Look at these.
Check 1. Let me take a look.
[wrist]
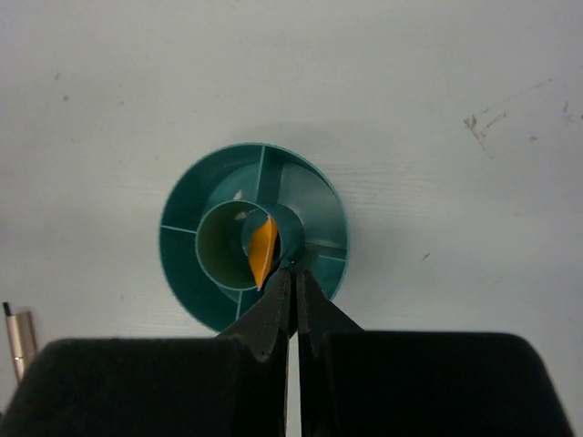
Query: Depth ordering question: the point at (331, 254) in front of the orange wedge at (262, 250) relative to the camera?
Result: no
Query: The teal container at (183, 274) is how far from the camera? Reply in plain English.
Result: Along the camera's viewing axis, the teal container at (183, 274) is 29.9 cm out.
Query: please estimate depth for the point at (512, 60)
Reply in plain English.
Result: By my estimate, the point at (512, 60) is 32.0 cm from the camera.
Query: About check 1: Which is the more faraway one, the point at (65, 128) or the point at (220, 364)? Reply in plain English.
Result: Of the point at (65, 128) and the point at (220, 364), the more distant from the viewpoint is the point at (65, 128).
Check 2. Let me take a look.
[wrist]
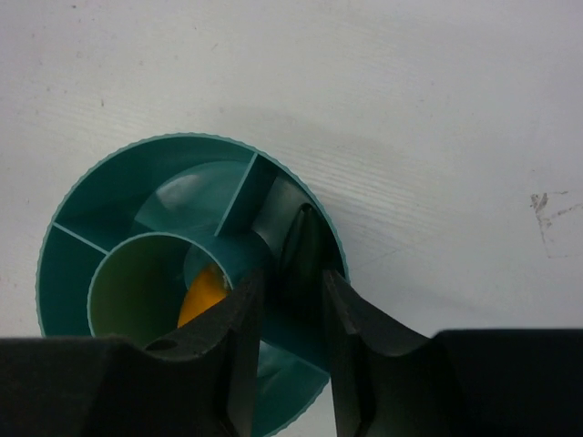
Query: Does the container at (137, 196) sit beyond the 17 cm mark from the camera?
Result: yes
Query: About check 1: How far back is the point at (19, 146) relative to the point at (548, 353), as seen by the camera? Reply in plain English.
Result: Depth-wise, the point at (19, 146) exceeds the point at (548, 353) by 9.1 cm.
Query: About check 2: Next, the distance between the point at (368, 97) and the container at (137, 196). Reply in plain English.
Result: The distance from the point at (368, 97) to the container at (137, 196) is 16.5 cm.
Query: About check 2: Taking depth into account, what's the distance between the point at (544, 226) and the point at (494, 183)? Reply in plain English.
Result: The 3D distance between the point at (544, 226) and the point at (494, 183) comes to 4.4 cm.
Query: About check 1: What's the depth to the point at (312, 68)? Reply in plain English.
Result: The distance between the lens and the point at (312, 68) is 35.0 cm.
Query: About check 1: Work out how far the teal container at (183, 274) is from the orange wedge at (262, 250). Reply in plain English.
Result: The real-world distance between the teal container at (183, 274) and the orange wedge at (262, 250) is approximately 10.3 cm.
